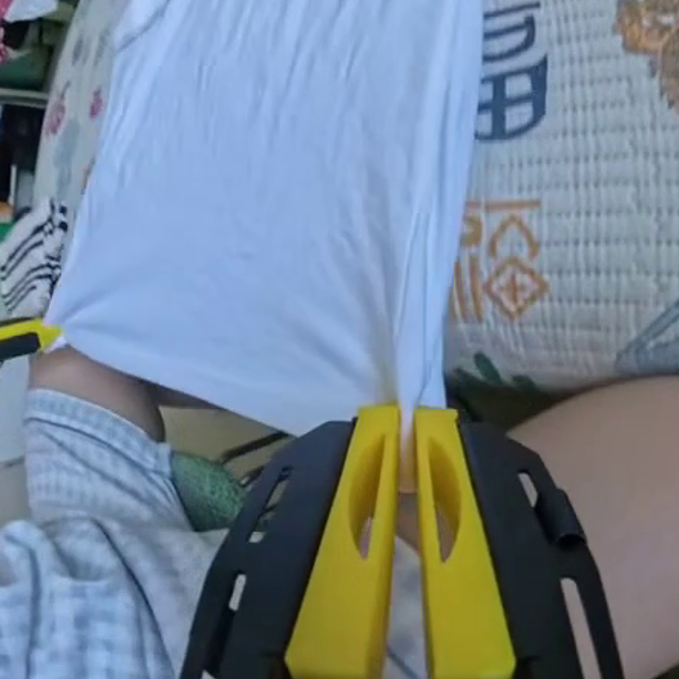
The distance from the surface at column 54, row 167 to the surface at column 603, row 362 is 888 millimetres.
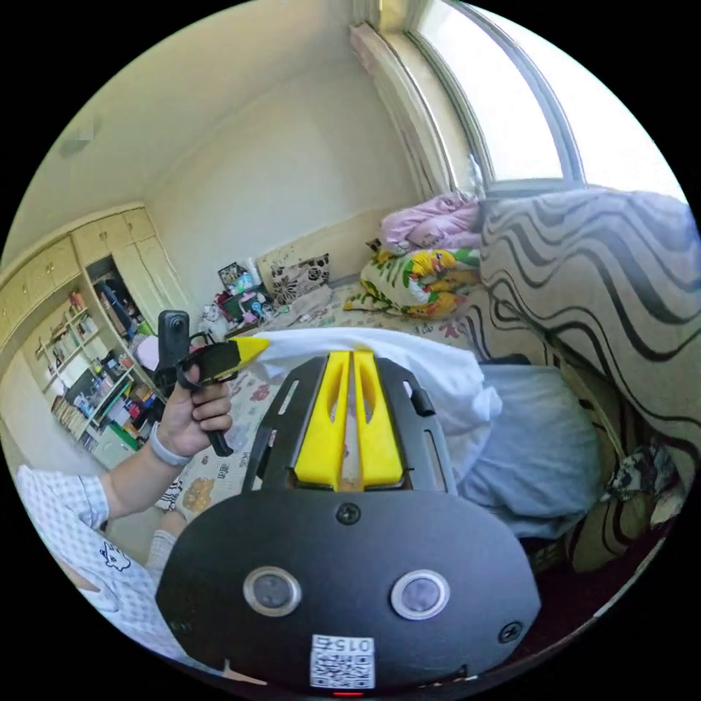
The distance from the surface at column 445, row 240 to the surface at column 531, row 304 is 559 millimetres.
